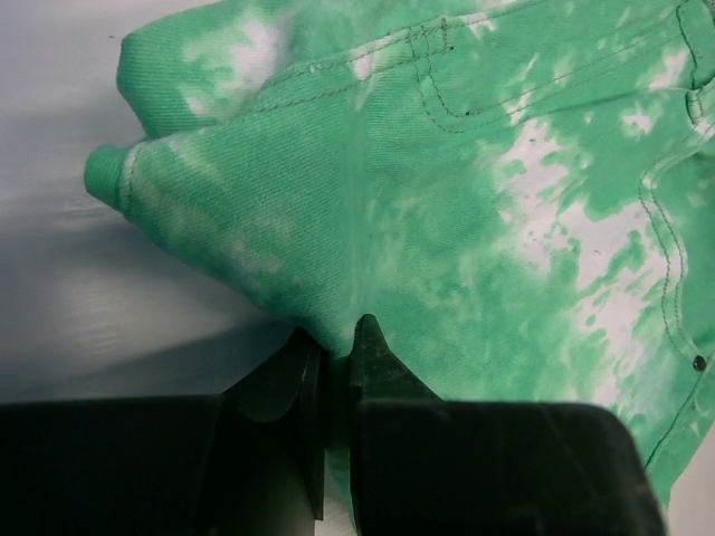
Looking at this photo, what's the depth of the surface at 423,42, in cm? 13.2 cm
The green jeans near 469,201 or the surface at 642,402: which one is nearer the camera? The green jeans near 469,201
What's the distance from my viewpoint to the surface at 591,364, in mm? 179 mm
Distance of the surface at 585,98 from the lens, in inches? 6.6 in
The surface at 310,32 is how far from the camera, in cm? 10.9 cm
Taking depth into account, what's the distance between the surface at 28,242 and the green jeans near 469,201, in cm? 13.7 cm
